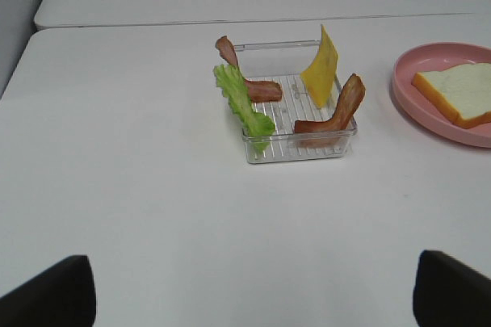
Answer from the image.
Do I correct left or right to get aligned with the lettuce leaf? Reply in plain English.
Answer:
To grasp the lettuce leaf, the jaws have to slide right.
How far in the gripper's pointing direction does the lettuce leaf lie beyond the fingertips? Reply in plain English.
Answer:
The forward offset of the lettuce leaf from the gripper's fingertips along the gripper's pointing direction is 15.0 inches.
